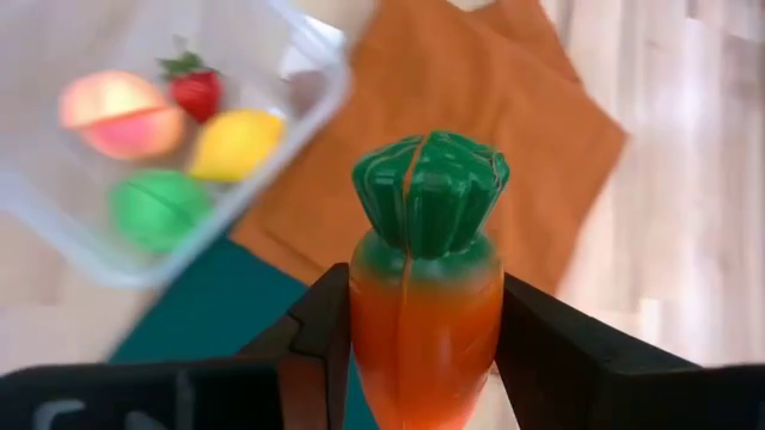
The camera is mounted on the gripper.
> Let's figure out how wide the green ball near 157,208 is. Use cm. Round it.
roughly 4cm
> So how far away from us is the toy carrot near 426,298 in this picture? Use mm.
roughly 81mm
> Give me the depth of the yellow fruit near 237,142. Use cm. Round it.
roughly 23cm
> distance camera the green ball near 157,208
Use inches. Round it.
roughly 8in
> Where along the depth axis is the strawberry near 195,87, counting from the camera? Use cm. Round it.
roughly 23cm
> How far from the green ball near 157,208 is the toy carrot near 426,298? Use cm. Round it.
roughly 18cm
